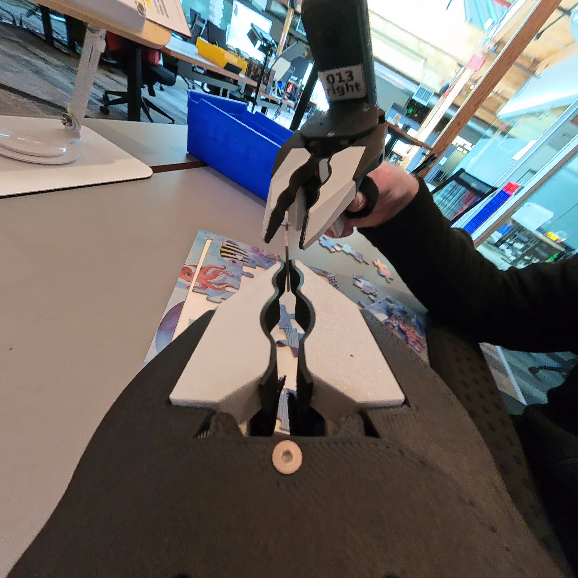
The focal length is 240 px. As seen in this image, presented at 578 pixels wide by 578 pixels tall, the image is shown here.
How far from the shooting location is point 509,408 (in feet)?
1.494

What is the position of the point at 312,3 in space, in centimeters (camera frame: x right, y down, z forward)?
(1.6, -19.5, 16.6)

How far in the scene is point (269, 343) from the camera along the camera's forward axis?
0.080m

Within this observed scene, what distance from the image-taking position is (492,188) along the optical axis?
1.928 m

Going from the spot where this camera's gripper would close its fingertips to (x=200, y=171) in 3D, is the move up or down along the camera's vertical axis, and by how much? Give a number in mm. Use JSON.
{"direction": "up", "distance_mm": 207}

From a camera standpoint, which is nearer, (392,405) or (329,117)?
(392,405)

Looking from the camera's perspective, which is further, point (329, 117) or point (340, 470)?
point (329, 117)

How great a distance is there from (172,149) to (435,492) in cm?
59.4

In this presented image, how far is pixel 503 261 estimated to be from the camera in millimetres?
4095

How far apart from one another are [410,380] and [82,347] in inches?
8.27

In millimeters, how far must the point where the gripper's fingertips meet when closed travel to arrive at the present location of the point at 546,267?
378

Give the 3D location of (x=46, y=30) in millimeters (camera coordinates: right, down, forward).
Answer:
(-2899, -3097, 2903)

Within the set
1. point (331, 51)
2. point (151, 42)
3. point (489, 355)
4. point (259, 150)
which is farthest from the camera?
point (489, 355)

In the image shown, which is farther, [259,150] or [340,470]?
[259,150]

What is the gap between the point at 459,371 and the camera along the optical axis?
1.023 ft

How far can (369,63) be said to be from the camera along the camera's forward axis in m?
0.195

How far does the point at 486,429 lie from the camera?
25.7 centimetres

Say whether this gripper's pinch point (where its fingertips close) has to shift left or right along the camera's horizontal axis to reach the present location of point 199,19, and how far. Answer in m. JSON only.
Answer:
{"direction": "left", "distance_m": 1.408}

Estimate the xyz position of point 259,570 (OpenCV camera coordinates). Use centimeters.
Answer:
(-0.4, 4.3, 3.7)

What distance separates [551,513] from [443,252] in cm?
26.7

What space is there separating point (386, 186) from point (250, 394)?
0.817ft

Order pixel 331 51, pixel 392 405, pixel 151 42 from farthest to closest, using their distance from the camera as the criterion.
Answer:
pixel 151 42 > pixel 331 51 > pixel 392 405

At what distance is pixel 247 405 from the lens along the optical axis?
68mm

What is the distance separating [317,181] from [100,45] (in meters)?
0.302

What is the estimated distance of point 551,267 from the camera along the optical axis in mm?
316

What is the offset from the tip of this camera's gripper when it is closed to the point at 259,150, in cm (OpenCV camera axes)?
(-5.4, -23.3, 28.4)

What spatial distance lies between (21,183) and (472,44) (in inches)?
303.91
